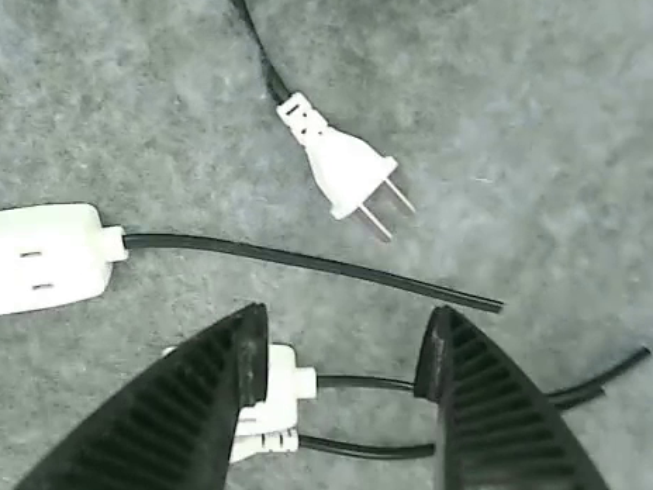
[request] Please compare the white outlet block at pixel column 18, row 258 and the spot at column 165, row 331 and say which is nearer to the camera. Answer in JSON.
[reply] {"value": "white outlet block at pixel column 18, row 258"}
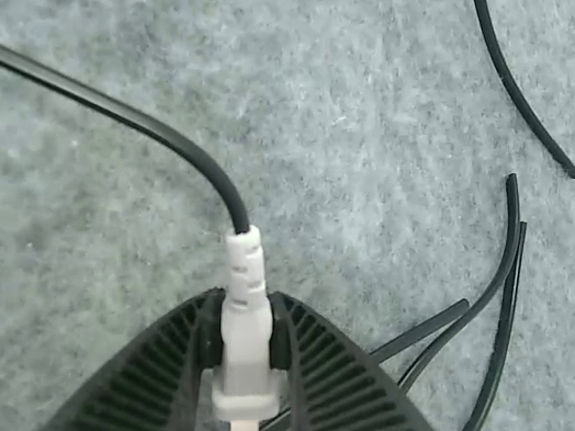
[request] Please compare the spot at column 159, row 45 and the spot at column 58, row 392 and say which is nearer to the camera. Answer in JSON.
[reply] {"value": "spot at column 58, row 392"}
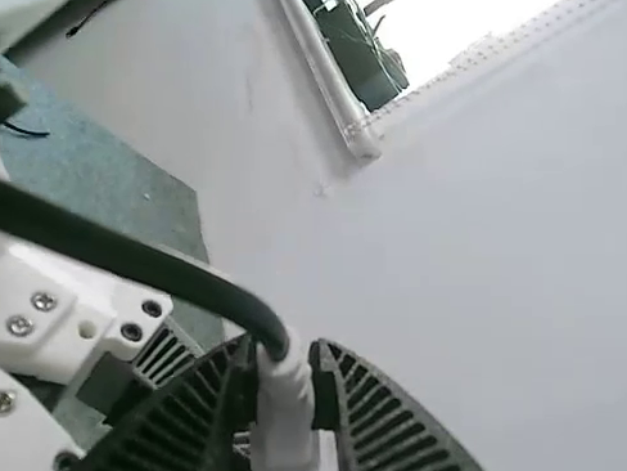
[request] Please compare the spot at column 596, row 70 and the held plug at pixel column 282, row 431 and say which is nearer to the camera. Answer in JSON.
[reply] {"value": "held plug at pixel column 282, row 431"}
